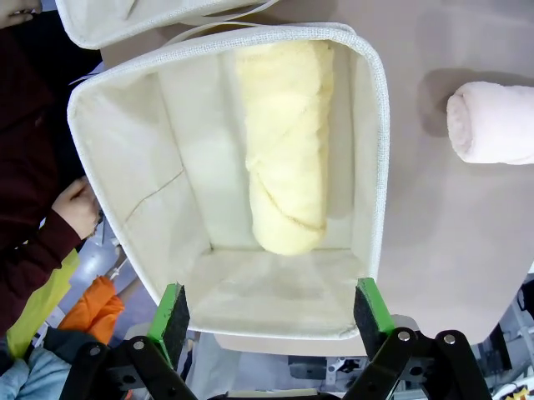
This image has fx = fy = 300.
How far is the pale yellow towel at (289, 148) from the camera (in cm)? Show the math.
Actual span ≈ 7.1 cm
Opposite edges: (246, 148), (329, 148)
Span in pixels = 329 - 246 = 83 px
Depth = focal length * actual span / span in pixels = 300 * 7.1 / 83 = 25.7 cm
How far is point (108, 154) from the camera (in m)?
0.23
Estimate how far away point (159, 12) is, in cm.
23.4
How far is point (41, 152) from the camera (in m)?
0.40
